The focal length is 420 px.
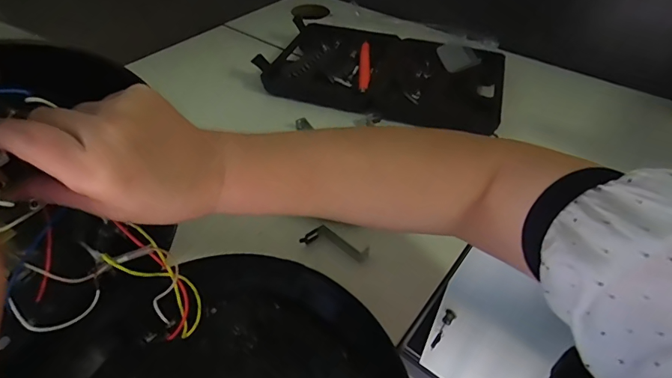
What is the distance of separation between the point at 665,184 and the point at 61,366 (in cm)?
39.4

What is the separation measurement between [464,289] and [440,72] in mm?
361

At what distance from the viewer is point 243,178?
0.256 metres

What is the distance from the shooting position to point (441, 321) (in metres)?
0.832

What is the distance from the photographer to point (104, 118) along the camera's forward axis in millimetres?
207

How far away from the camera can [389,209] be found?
0.967ft

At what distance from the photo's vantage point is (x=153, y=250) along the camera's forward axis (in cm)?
31.0

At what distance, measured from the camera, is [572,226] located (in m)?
0.243

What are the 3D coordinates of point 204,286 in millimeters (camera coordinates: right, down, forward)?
(-113, 82, 354)

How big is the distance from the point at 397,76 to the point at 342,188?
407 mm

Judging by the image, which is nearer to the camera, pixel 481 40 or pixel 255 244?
pixel 255 244

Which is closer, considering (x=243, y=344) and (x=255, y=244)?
(x=243, y=344)

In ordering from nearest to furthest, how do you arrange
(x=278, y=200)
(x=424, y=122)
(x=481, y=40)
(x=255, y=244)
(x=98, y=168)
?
1. (x=98, y=168)
2. (x=278, y=200)
3. (x=255, y=244)
4. (x=424, y=122)
5. (x=481, y=40)

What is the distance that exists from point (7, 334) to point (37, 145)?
17.2 cm

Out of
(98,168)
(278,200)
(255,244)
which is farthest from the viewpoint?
(255,244)

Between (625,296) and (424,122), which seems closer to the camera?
(625,296)

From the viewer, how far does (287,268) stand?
35.4 centimetres

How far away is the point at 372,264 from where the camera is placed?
1.368 ft

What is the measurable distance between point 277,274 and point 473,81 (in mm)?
450

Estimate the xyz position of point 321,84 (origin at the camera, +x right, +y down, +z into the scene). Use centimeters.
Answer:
(-2.3, -15.5, 61.0)

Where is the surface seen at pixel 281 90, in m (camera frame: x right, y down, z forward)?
(-0.082, -0.146, 0.610)

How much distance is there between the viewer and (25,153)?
19.2 centimetres

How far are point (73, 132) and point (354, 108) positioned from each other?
16.75 inches
